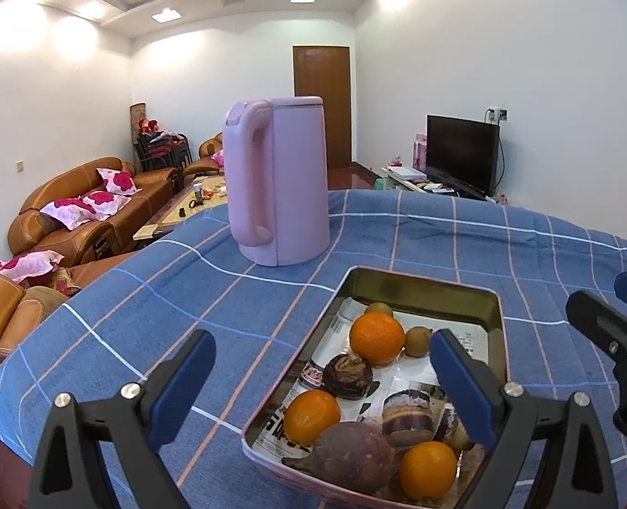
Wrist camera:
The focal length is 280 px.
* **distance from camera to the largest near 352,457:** 11cm
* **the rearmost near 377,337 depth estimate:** 20cm
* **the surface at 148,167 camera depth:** 323cm
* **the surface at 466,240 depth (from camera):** 36cm
